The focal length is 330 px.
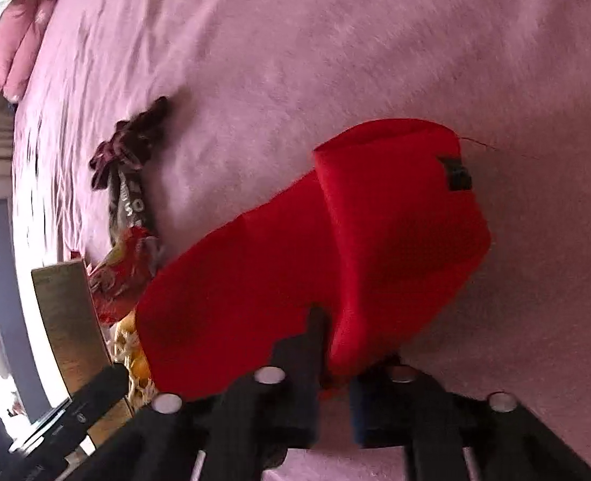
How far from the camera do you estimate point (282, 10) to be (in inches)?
6.25

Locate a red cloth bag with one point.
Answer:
[333, 255]

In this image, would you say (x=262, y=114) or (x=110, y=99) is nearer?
(x=262, y=114)

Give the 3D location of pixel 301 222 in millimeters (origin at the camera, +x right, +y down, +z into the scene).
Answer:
(3, -8, 142)

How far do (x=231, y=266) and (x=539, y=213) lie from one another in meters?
0.141

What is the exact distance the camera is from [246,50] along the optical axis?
17.6 centimetres

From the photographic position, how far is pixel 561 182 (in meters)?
0.093

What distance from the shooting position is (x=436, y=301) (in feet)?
0.298

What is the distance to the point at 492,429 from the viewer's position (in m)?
0.059

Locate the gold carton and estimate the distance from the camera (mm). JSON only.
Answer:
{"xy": [69, 319], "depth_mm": 156}

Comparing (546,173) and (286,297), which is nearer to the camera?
(546,173)

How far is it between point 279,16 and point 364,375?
0.609 ft

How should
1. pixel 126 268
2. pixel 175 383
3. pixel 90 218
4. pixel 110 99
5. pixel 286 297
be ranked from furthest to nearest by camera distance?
pixel 90 218, pixel 110 99, pixel 126 268, pixel 175 383, pixel 286 297

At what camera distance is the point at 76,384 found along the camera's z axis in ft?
0.516

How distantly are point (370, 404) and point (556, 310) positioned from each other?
0.283 ft

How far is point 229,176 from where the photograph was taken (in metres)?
0.191

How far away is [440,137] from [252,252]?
9.9cm

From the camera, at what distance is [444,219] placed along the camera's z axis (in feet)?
0.300

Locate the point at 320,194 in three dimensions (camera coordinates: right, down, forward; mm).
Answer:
(10, -19, 138)
